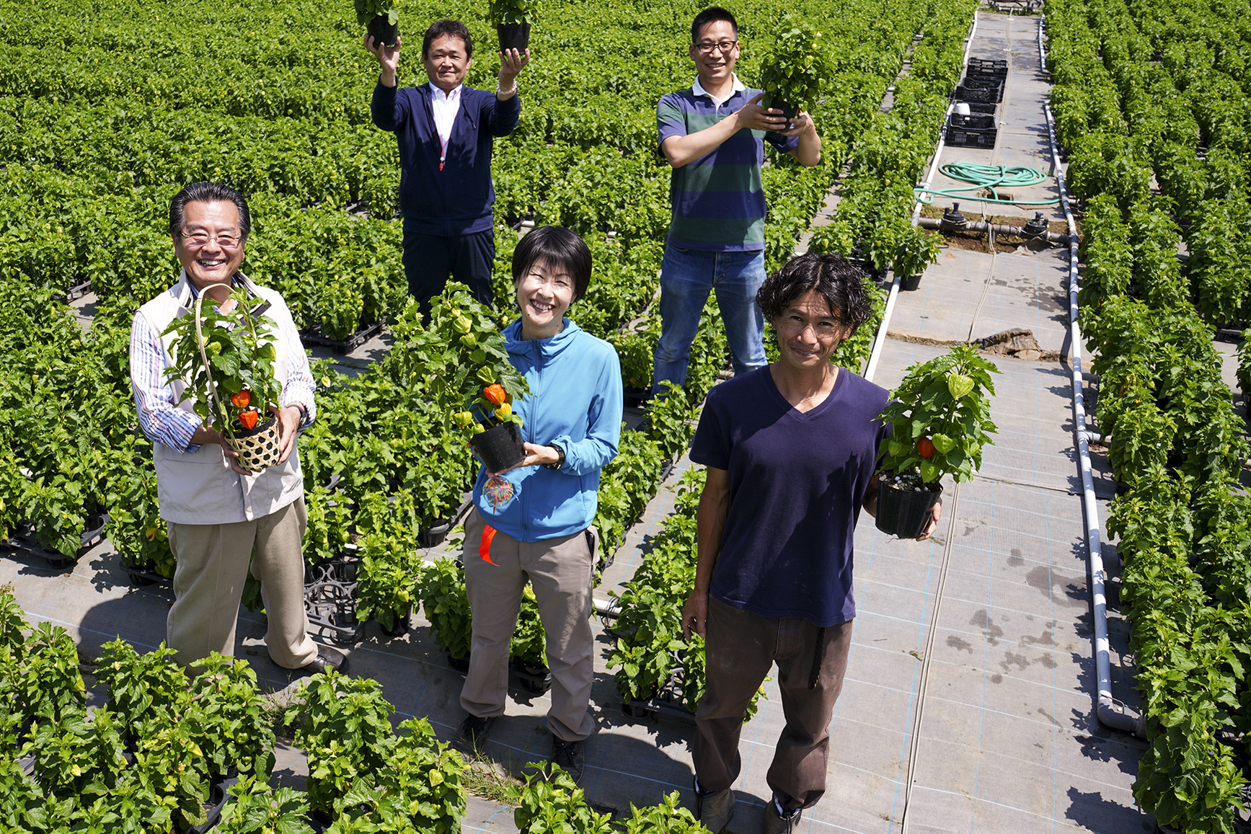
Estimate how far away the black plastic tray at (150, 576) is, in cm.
614.8
